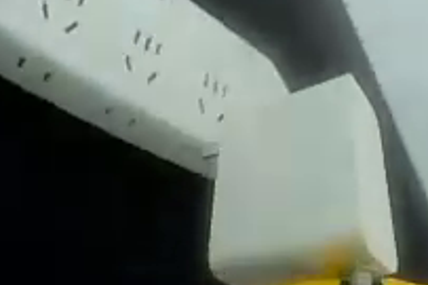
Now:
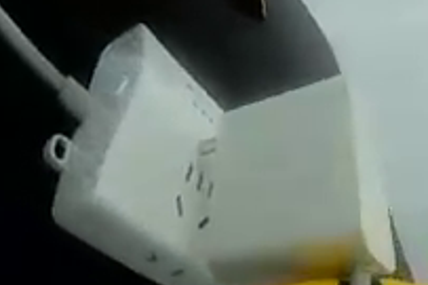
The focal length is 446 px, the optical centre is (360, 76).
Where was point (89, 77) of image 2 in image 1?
out of view
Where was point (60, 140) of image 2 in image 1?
out of view
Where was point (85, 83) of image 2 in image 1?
out of view
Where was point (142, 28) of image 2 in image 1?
out of view
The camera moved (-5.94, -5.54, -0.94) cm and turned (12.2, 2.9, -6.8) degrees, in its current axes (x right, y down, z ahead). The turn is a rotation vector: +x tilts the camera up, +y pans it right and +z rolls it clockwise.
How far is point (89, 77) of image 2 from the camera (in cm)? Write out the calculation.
Same point in image 1: out of view, so can't triangulate
Depth by eye ≈ 16.5 cm
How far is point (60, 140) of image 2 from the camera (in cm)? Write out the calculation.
Same point in image 1: out of view, so can't triangulate
Depth by eye ≈ 13.1 cm
